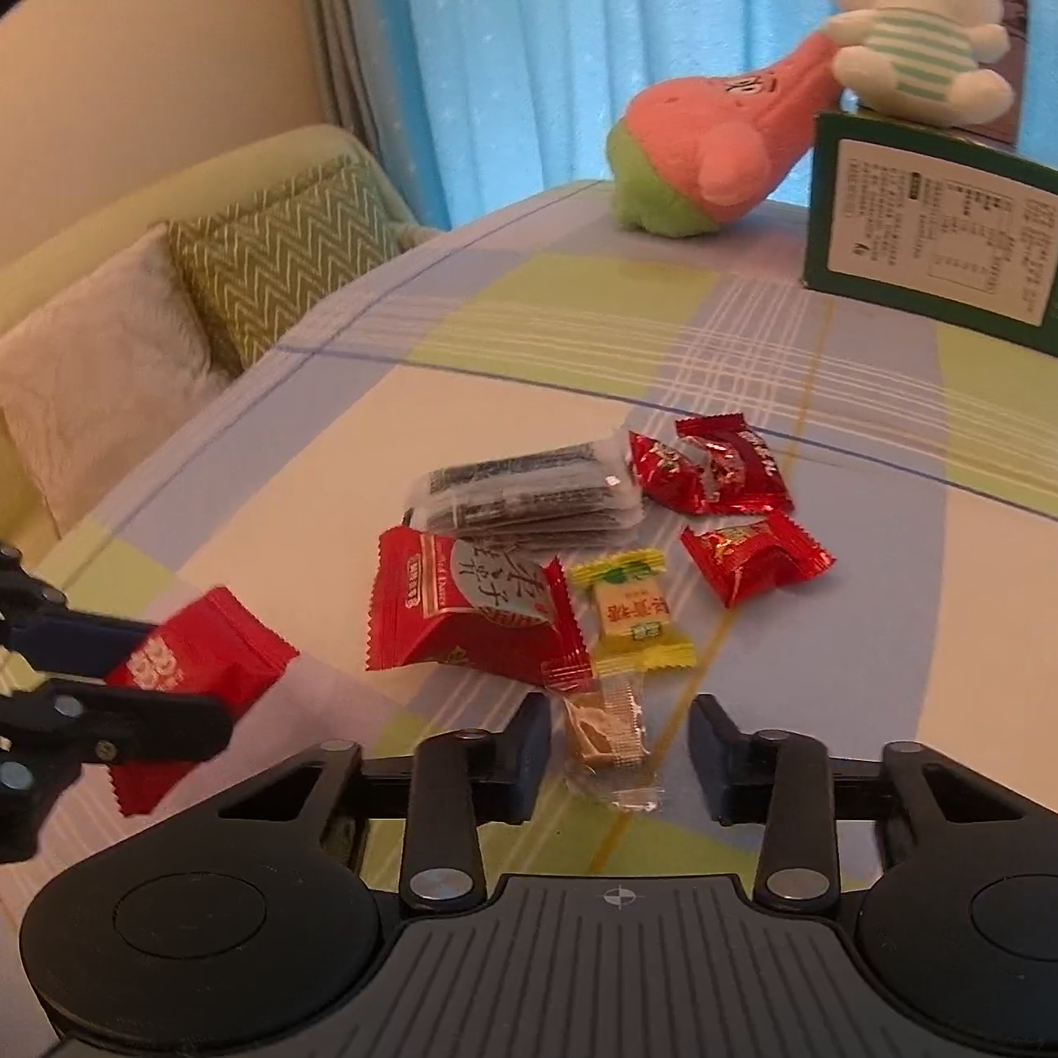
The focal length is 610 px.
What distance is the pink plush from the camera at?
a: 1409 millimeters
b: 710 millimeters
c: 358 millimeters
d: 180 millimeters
c
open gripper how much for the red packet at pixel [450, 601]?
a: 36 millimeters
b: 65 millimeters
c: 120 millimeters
a
